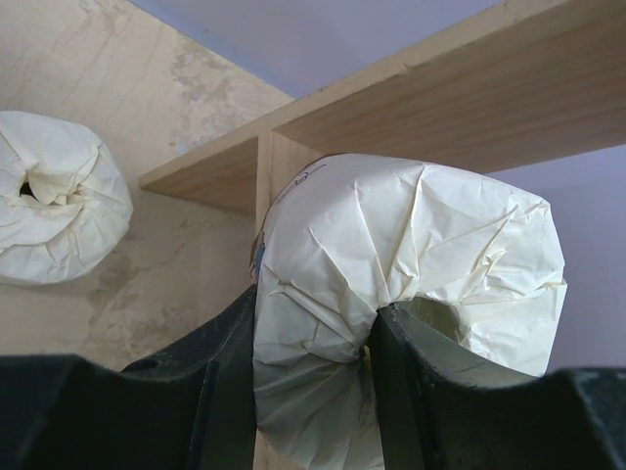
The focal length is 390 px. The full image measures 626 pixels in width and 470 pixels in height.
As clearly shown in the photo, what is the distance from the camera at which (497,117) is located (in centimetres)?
25.3

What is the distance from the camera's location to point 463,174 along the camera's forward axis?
119mm

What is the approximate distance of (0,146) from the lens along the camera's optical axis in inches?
9.19

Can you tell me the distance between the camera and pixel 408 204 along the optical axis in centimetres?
11.4

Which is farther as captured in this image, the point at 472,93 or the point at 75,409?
the point at 472,93

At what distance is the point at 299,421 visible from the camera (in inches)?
4.66

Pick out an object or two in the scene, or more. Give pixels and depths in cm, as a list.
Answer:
- plain cream roll (392, 285): 11.5 cm

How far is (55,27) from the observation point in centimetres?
36.9

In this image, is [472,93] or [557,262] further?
[472,93]

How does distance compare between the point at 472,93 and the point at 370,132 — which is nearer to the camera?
the point at 472,93

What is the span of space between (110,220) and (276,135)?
5.37 inches

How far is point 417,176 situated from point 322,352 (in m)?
0.060

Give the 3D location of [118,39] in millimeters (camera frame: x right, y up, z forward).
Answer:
(-220, 219, 414)

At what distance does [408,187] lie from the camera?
0.376ft

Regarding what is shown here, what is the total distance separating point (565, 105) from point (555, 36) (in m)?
0.076

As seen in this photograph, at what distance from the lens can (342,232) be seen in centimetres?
11.3

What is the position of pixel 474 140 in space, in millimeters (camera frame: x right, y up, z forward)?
(116, 76, 289)

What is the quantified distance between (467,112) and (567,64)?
0.200 feet
